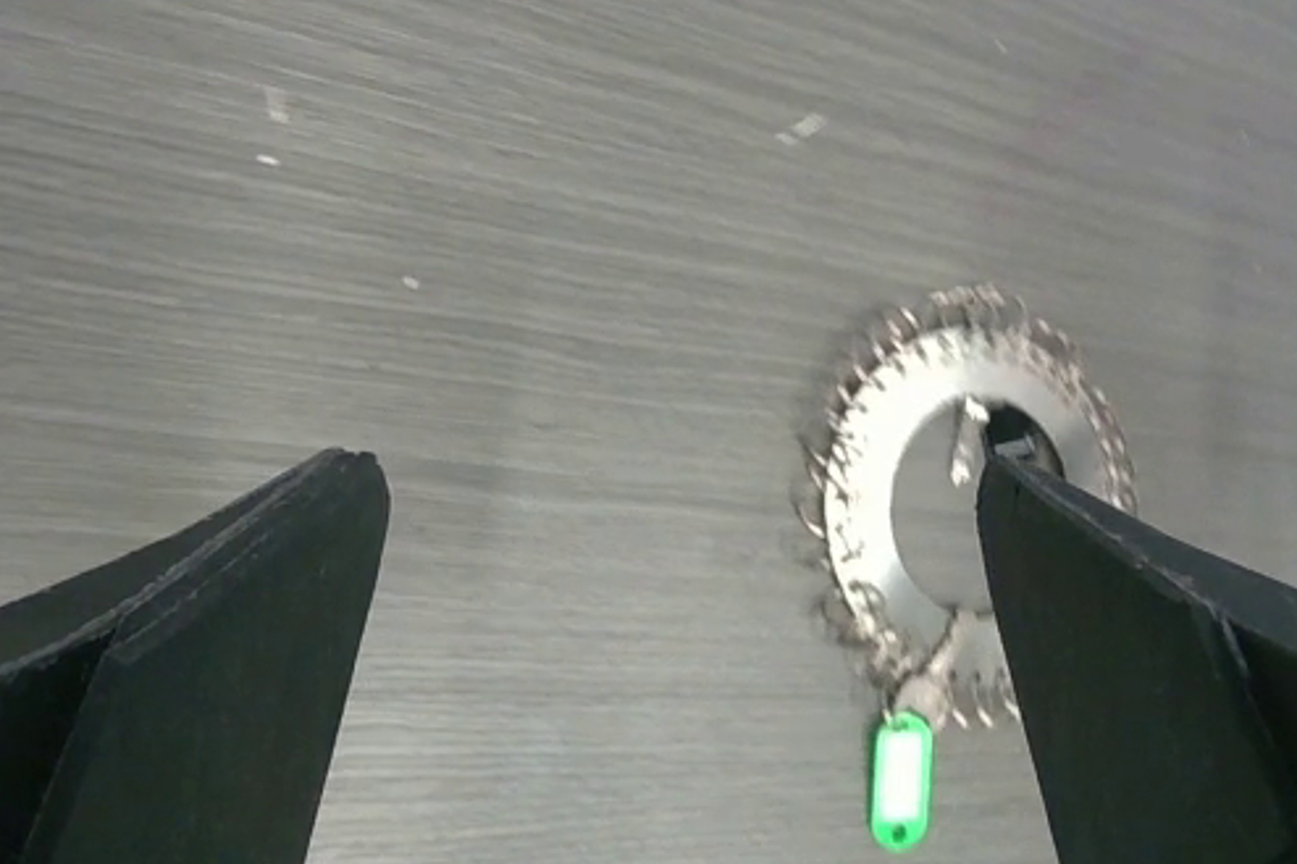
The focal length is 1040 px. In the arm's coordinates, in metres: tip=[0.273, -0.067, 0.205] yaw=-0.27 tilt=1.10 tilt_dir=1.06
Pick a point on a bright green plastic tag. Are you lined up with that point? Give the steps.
Bright green plastic tag: pixel (901, 770)
Where the gripper would land if lowered straight down: (427, 497)
Gap right in the image ~ 0.170 m
Gap up in the image ~ -0.098 m
Image right, in the arm's axes = (cos(yaw), sin(yaw)) = (cos(-0.27), sin(-0.27)) = (0.964, -0.267)
Image up, in the arm's axes = (-sin(yaw), cos(yaw)) = (0.267, 0.964)
Move = gap right * image right + gap up * image up = 0.170 * (0.964, -0.267) + (-0.098) * (0.267, 0.964) = (0.138, -0.140) m
Goal = tip + move = (0.273, -0.067) + (0.138, -0.140) = (0.411, -0.207) m
Length of the move = sqrt(0.138**2 + (-0.140)**2) = 0.197 m
Lined up (within 0.02 m)? 0.197 >= 0.02, so no
